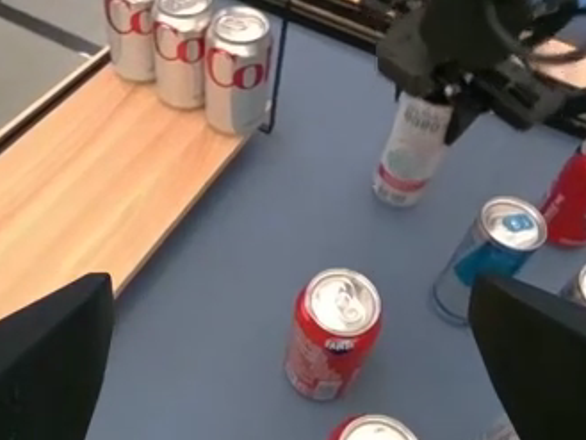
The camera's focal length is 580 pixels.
- How far does the blue-tabbed can seen at (504, 237) lie from the point of view of this shot?
A) 668 mm B) 308 mm C) 454 mm D) 209 mm
- C
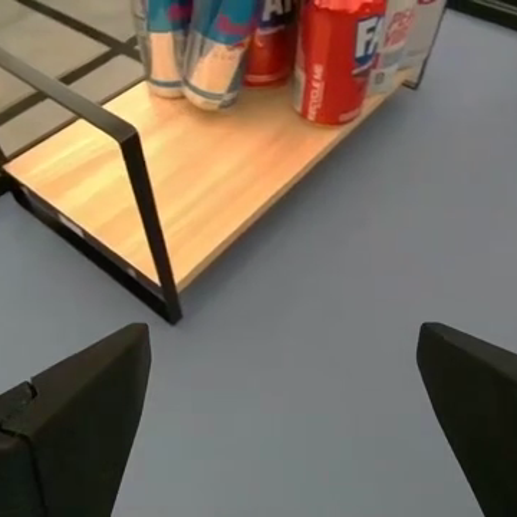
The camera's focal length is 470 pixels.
- How far does the tall blue can seen at (219, 23) lie from the point of view of this shot?
A) 1460 mm B) 358 mm C) 723 mm D) 2947 mm
- B
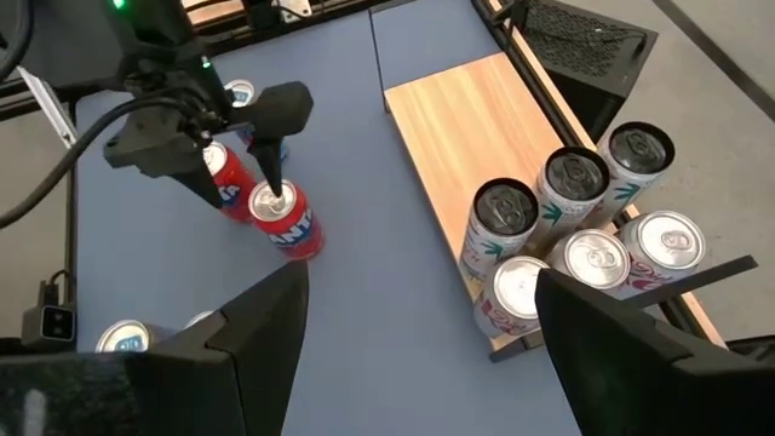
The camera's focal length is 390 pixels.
- How far does the slim can seen at (504, 210) lie from the point of view of this shot?
A) 171 mm B) 333 mm
- B
